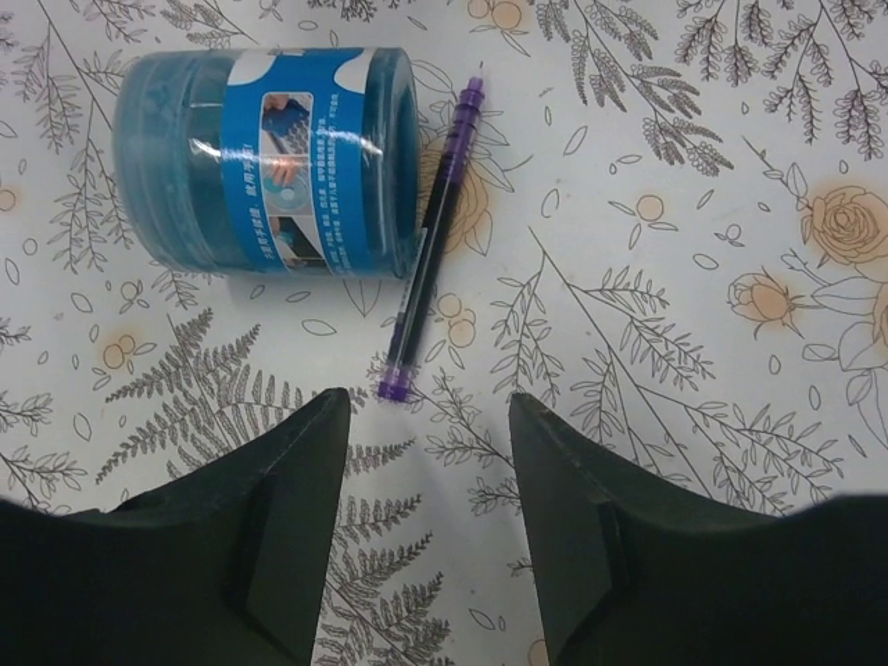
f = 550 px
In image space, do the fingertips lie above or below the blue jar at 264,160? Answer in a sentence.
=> In the frame, the fingertips are below the blue jar at 264,160.
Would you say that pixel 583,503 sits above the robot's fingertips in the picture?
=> No.
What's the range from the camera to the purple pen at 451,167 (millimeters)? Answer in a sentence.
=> The purple pen at 451,167 sits about 186 mm away.
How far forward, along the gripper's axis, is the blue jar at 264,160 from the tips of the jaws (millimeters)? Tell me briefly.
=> 35 mm in the pointing direction.
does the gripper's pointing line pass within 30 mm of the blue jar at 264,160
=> no
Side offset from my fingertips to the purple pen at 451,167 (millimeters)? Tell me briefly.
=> Close to 7 mm to the right.
